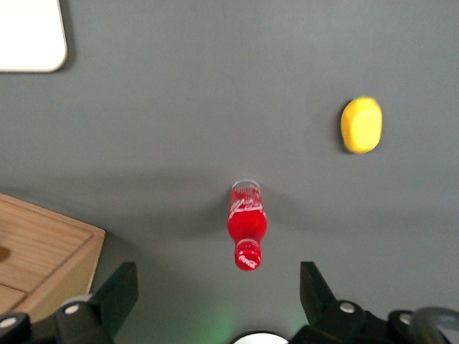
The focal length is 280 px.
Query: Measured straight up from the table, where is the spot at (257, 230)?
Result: It's 0.133 m up.
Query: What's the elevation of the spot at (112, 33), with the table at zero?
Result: It's 0.000 m up.
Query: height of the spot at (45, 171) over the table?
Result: Its height is 0.000 m.
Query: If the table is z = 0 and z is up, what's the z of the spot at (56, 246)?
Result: Its height is 0.087 m.
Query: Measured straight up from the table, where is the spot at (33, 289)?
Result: It's 0.165 m up.
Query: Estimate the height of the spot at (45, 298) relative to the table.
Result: Its height is 0.165 m.
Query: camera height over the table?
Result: It's 0.430 m up.
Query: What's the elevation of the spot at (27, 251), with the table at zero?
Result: It's 0.113 m up.
